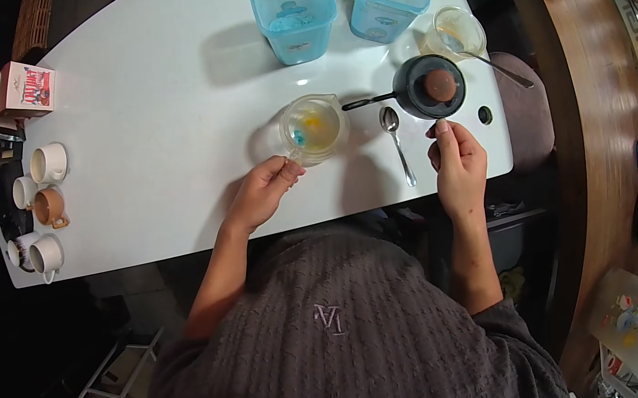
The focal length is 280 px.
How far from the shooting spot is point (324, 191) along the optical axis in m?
0.458

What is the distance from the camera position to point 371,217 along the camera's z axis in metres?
0.612

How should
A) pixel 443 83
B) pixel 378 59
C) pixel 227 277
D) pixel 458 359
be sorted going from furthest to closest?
pixel 378 59 → pixel 227 277 → pixel 443 83 → pixel 458 359

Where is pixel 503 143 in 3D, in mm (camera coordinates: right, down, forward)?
(362, -111, 458)

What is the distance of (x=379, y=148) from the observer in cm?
45.6

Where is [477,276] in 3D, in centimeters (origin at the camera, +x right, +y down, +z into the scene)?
(20.4, 9.7, 30.9)

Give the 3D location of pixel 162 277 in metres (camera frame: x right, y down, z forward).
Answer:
(-0.961, 0.479, 1.488)

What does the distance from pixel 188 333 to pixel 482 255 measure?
418 mm

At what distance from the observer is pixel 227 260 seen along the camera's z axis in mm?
357

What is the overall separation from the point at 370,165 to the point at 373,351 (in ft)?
1.064

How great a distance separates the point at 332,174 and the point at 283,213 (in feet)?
0.332

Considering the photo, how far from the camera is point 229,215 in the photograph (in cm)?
36.4

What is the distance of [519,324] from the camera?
26.3 centimetres

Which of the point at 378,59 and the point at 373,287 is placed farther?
the point at 378,59

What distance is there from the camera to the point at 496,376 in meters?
0.153

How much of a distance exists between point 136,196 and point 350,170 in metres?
0.406

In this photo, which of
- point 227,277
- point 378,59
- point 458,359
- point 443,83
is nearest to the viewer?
point 458,359

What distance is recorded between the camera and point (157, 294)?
1.518 m

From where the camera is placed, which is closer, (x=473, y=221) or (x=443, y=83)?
(x=443, y=83)

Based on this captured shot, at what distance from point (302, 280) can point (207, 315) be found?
0.551 feet

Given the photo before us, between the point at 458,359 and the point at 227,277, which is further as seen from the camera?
the point at 227,277

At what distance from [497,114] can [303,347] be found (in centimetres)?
52.2

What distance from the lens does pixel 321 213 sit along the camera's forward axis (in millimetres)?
463
